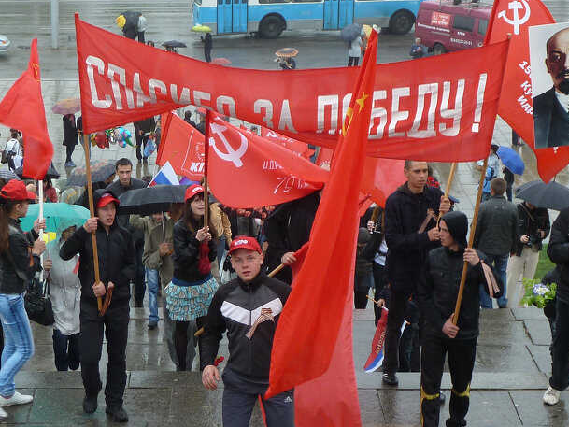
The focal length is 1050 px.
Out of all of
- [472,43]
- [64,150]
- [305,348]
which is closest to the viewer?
[305,348]

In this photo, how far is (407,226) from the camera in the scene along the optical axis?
26.5 ft

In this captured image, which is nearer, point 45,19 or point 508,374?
point 508,374

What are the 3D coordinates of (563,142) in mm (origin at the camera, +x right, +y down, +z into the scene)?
(1913, -486, 7185)

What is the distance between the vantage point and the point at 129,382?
823 centimetres

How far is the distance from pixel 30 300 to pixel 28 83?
201 centimetres

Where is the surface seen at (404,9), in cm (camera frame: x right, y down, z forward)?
(403, -686, 3528)

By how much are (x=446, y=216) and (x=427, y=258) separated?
323 millimetres

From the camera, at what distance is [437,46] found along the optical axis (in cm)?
3169

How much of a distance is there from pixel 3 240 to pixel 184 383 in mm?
1813

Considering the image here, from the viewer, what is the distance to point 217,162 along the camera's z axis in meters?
8.36

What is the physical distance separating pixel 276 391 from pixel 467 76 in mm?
2542

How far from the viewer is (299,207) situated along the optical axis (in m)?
8.53

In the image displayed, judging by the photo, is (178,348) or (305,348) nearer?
(305,348)

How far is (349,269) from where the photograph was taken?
642 cm

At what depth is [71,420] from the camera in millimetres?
7645

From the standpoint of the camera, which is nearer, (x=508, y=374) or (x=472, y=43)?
(x=508, y=374)

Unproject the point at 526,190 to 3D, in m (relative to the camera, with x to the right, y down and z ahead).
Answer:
(2.51, -0.24, 10.88)

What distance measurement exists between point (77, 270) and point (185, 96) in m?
1.76

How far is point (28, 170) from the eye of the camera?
29.2 ft

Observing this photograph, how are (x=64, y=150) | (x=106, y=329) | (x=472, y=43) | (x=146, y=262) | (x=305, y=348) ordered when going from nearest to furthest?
(x=305, y=348) → (x=106, y=329) → (x=146, y=262) → (x=64, y=150) → (x=472, y=43)

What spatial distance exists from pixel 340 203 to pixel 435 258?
115 cm

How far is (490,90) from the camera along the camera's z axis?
7113 millimetres
